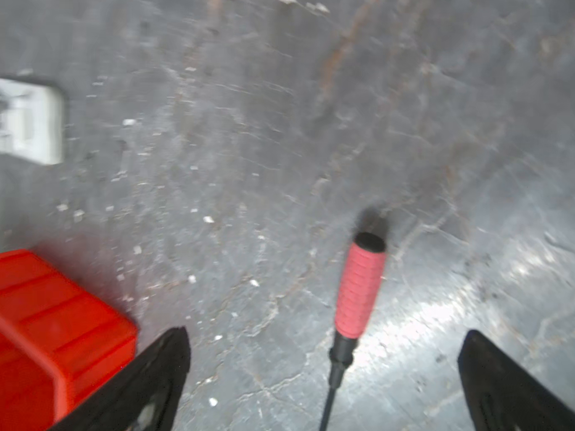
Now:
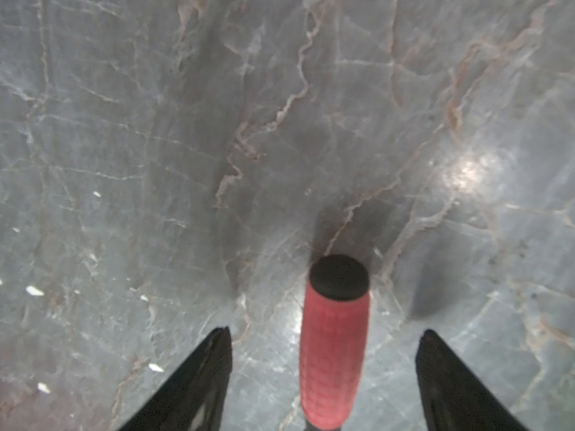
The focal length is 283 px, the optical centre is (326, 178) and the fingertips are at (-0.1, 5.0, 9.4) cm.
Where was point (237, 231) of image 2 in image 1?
[320, 210]
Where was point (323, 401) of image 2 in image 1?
[347, 313]
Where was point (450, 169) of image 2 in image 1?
[445, 200]
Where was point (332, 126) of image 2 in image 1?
[382, 162]
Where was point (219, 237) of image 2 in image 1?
[309, 211]
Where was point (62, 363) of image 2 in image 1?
[207, 266]
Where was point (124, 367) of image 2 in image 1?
[238, 277]
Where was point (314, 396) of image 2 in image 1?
[343, 309]
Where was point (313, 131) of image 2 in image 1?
[371, 163]
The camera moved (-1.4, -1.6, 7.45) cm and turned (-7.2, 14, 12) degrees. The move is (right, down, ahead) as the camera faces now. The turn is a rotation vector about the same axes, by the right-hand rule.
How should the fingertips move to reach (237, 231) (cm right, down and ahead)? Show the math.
Match in image 1: (320, 210)
Lens distortion: small
Corrected for the turn = (320, 210) rotated by (7.2, -14, -12) degrees = (253, 183)
Shift in y = 183 - 231 = -48 px
Pixels from centre = 183 - 178 = 5 px
Depth = (focal length × move down - pixels from centre × move ahead) / shift = (283 × (-1.6) - 5 × 7.45) / (-48) = (-452.8 - 37.25) / (-48) = -490.05 / (-48) = 10.2 cm
Right of the camera = (x - centre x) × depth / focal length = (237 - 326) × 10.2 / 283 = -3.2 cm
Down from the camera = (y - centre y) × depth / focal length = (231 - 178) × 10.2 / 283 = 1.9 cm
From the fingertips = (right, down, depth) - fingertips = (-3.2, 1.9, 10.2) - (-0.1, 5.0, 9.4) = (-3.1, -3.1, 0.8) cm
Is that point where the fingertips would close? no
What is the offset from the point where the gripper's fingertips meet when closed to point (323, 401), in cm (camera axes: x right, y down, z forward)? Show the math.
Match in image 1: (347, 313)
Lens distortion: small
Corrected for the turn = (347, 313) rotated by (7.2, -14, -12) degrees = (301, 272)
Shift in y = 272 - 401 = -129 px
Pixels from centre = 272 - 178 = 94 px
Depth = (focal length × move down - pixels from centre × move ahead) / shift = (283 × (-1.6) - 94 × 7.45) / (-129) = (-452.8 - 700.3) / (-129) = -1153.1 / (-129) = 8.9 cm
Right of the camera ≈ -0.1 cm
Down from the camera ≈ 6.6 cm
From the fingertips = (right, down, depth) - fingertips = (-0.1, 6.6, 8.9) - (-0.1, 5.0, 9.4) = (0.0, 1.6, -0.5) cm
Is that point where the fingertips would close? maybe
